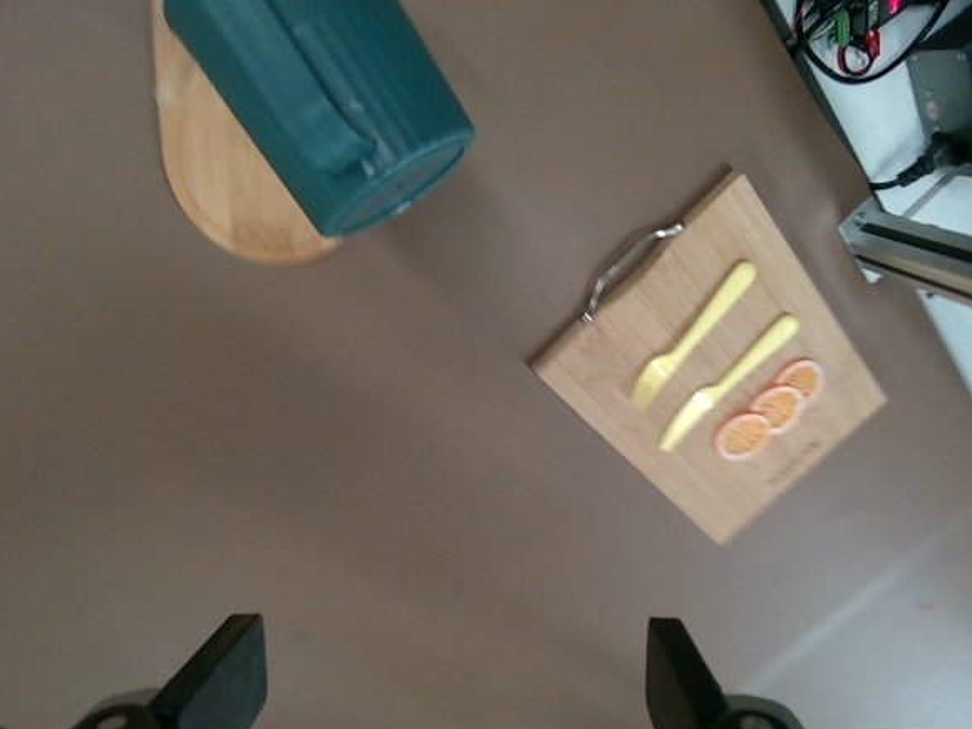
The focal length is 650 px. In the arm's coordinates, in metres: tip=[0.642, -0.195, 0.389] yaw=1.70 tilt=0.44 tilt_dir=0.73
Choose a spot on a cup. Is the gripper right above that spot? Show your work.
Cup: pixel (315, 101)
Where the gripper would land: (349, 279)
Error right in the picture ≈ -0.015 m
Error up in the picture ≈ 0.128 m
Picture right, in the arm's axes = (cos(yaw), sin(yaw)) = (cos(1.70), sin(1.70)) = (-0.129, 0.992)
Picture up, in the arm's axes = (-sin(yaw), cos(yaw)) = (-0.992, -0.129)
Move = error right × picture right + error up × picture up = -0.015 × (-0.129, 0.992) + 0.128 × (-0.992, -0.129) = (-0.125, -0.031) m
Target = tip + move = (0.642, -0.195) + (-0.125, -0.031) = (0.517, -0.226) m
Length of the move = √((-0.125)² + (-0.031)²) = 0.129 m
Lined up (within 0.02 m)? 0.129 ≥ 0.02, so no
